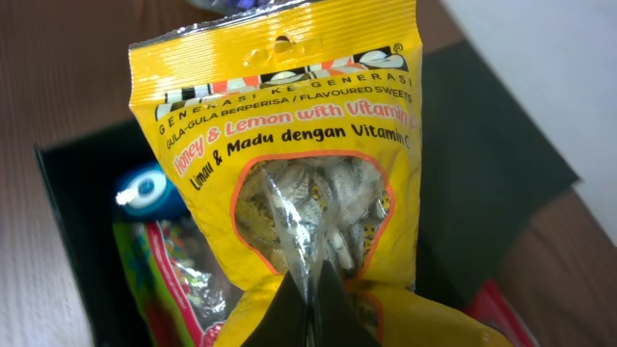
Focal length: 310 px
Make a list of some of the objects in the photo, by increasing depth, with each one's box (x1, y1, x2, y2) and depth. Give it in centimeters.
green candy packet: [113, 216, 241, 347], 20.4 cm
blue round object: [116, 162, 187, 222], 21.5 cm
black box: [37, 42, 577, 346], 31.2 cm

